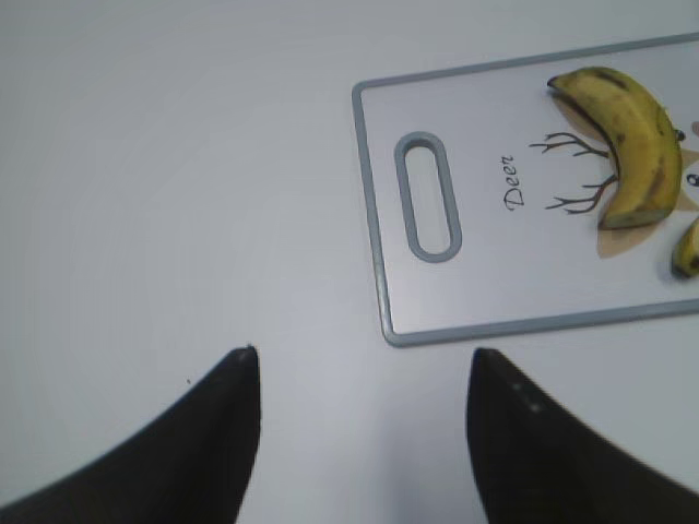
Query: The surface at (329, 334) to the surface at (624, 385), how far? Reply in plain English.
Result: Measured in 3D, the distance from the surface at (329, 334) to the surface at (624, 385) is 0.198 meters.
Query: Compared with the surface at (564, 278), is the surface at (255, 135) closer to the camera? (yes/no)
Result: no
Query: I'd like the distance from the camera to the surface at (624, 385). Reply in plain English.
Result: From the viewpoint of this photo, the surface at (624, 385) is 0.352 meters away.
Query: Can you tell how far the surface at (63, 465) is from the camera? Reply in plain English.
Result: Seen from the camera, the surface at (63, 465) lies at a depth of 0.371 meters.
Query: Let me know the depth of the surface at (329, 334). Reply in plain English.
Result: The estimated depth of the surface at (329, 334) from the camera is 0.382 meters.
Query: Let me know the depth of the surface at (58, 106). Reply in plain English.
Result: The estimated depth of the surface at (58, 106) from the camera is 0.473 meters.
